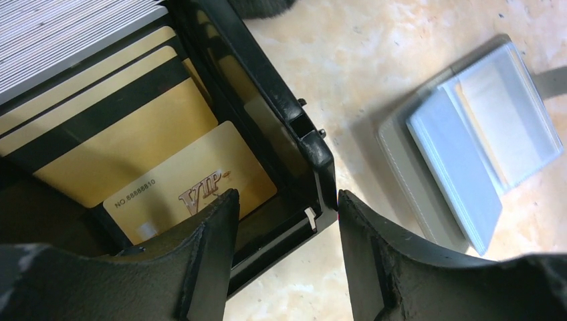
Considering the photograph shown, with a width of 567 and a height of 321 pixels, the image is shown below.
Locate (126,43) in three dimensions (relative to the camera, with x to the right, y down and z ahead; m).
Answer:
(-0.073, -0.053, 0.130)

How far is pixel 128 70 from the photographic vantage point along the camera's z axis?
0.441 ft

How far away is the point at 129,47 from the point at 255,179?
0.295ft

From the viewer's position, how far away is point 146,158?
0.155m

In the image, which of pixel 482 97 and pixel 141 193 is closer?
pixel 141 193

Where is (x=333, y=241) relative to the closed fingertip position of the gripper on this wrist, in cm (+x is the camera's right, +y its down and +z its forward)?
(3.0, 3.5, 4.2)

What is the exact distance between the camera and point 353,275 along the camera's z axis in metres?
0.115

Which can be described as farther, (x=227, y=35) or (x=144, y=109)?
(x=144, y=109)

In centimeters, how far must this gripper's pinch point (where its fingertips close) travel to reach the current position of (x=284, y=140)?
4.4

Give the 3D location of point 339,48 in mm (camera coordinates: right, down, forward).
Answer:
(34, -75, 192)

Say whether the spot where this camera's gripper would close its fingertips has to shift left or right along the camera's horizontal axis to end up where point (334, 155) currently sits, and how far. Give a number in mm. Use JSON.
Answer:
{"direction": "right", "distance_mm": 31}

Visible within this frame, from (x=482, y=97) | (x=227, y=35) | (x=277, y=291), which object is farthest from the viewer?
(x=482, y=97)

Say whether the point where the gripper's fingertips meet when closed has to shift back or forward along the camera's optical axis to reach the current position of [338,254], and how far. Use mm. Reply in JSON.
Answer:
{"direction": "forward", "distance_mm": 43}

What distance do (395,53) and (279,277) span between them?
171 mm

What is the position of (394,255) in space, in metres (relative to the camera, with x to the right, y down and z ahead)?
(0.026, 0.024, 0.071)

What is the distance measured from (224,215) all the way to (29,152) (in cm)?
9.7

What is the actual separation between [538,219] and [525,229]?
0.048 ft

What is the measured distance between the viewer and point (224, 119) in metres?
0.165

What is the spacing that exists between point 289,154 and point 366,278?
0.055 m

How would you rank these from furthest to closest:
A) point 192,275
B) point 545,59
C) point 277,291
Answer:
point 545,59
point 277,291
point 192,275

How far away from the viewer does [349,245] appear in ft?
0.398

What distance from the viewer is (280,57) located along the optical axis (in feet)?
0.601

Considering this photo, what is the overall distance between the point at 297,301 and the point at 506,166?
7.03 inches

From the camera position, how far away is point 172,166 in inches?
6.31

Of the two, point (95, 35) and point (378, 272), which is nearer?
point (378, 272)

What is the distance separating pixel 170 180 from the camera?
160mm

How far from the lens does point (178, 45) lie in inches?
5.55
